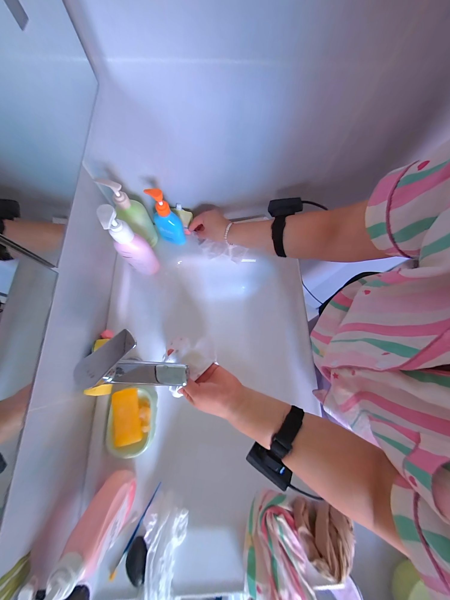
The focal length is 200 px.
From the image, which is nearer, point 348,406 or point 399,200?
point 399,200

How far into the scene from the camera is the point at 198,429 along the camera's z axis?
548 mm

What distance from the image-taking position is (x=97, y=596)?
36.5 centimetres

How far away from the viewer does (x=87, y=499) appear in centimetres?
38.9

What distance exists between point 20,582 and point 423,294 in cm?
64.0

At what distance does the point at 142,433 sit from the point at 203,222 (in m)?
0.503

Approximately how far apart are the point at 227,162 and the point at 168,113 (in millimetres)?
137

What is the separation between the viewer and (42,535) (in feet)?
0.974

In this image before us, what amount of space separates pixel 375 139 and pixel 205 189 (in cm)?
35.6

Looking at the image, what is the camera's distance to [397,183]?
23.9 cm

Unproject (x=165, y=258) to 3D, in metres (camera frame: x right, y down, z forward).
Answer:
(-0.165, -0.116, 0.547)

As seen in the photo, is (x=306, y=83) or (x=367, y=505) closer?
(x=367, y=505)

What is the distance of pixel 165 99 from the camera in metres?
0.317

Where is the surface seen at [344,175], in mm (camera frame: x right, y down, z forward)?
(272, -284, 450)

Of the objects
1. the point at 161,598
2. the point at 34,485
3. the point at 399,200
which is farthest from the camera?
the point at 161,598

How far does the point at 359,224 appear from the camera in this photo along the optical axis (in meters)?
0.320

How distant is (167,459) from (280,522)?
261 mm

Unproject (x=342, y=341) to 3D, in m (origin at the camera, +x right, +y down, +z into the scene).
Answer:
(0.210, 0.075, 0.353)

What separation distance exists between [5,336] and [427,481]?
84.1 cm

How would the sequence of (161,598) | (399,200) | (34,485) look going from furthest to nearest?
(161,598) > (34,485) > (399,200)

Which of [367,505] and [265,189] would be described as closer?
[367,505]

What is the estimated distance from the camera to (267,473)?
0.308 m

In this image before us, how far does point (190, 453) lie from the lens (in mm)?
491
